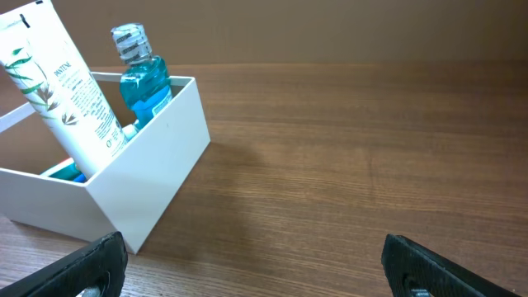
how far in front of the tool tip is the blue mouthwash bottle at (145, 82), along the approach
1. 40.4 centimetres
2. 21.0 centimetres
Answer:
2
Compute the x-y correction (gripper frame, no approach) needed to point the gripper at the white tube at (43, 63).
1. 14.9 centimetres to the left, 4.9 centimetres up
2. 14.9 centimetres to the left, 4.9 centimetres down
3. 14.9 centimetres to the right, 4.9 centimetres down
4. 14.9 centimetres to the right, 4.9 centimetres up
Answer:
1
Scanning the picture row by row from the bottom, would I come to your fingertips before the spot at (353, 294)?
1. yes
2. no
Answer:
2
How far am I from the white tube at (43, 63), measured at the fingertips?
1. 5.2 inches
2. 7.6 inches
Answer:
2
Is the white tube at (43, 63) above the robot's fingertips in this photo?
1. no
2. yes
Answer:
2
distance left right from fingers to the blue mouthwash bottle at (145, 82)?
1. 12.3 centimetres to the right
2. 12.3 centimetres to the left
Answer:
2
